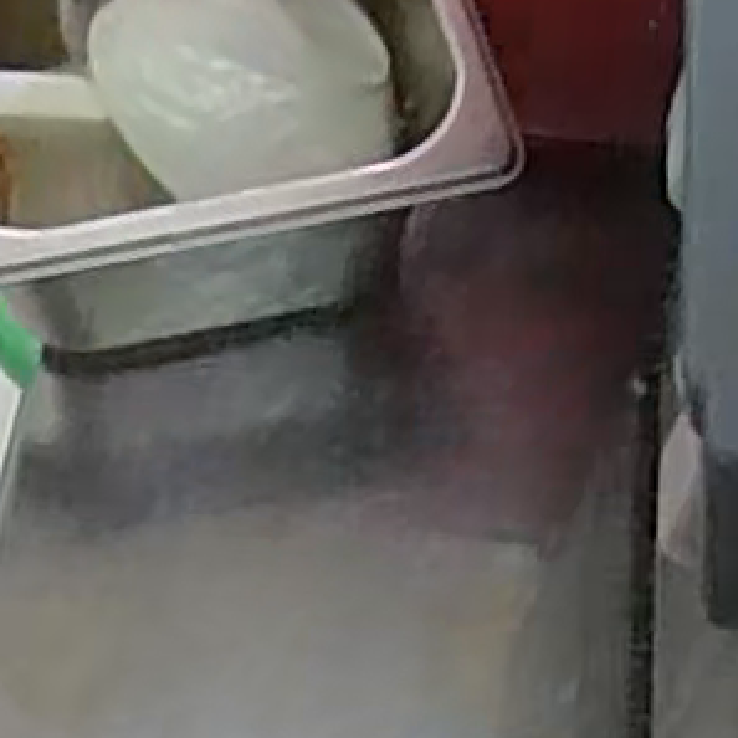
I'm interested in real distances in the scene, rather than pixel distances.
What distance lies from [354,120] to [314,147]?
0.015 m

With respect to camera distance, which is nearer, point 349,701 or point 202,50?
point 202,50

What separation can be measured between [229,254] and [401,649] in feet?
0.820

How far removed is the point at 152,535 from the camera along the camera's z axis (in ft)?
2.140

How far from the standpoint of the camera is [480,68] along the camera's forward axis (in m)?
0.485

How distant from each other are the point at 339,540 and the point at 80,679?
117mm

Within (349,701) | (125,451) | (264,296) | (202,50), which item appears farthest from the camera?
(349,701)

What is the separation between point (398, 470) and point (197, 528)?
80mm

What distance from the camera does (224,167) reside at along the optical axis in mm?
485

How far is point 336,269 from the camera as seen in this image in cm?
51.2

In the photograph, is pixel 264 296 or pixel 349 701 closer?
pixel 264 296

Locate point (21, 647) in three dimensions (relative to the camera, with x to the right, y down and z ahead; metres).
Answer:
(-0.133, 0.106, 0.679)

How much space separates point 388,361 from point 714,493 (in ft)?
1.176

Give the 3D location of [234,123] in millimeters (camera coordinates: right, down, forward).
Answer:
(-38, -69, 480)

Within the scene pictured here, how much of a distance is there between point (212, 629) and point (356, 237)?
0.786 ft

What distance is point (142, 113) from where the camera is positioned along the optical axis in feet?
1.594

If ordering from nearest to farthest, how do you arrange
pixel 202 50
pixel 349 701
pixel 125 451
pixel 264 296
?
pixel 202 50 < pixel 264 296 < pixel 125 451 < pixel 349 701

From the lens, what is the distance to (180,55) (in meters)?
0.476

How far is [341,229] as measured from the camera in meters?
0.479

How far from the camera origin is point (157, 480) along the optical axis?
2.100ft

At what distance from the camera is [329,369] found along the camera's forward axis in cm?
61.7

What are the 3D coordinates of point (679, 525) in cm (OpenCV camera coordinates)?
(4.8, 2.4, 26.5)
